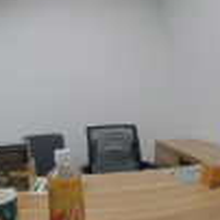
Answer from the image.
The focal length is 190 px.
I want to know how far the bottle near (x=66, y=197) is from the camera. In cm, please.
around 29.9 centimetres
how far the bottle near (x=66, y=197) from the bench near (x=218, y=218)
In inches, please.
around 15.3 inches
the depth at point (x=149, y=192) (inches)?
around 22.2 inches
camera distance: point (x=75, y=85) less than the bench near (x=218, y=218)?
no
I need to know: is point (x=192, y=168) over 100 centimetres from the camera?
no
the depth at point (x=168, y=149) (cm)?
around 132.6 centimetres
